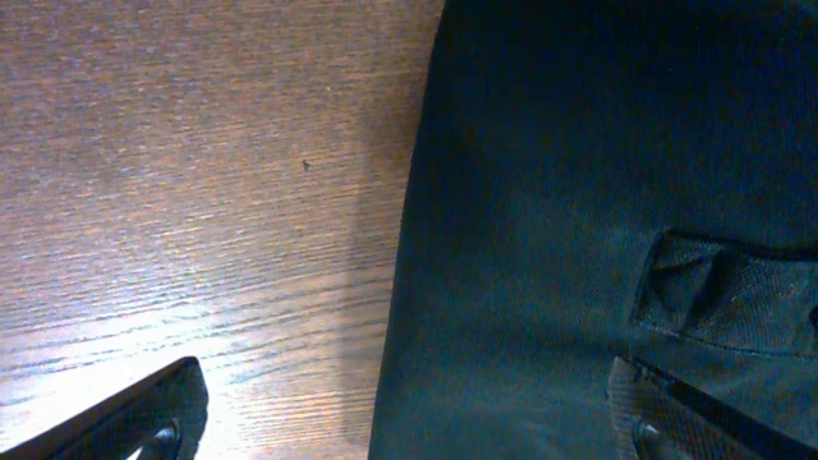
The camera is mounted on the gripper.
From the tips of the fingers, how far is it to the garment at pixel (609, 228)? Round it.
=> Roughly 9 centimeters.
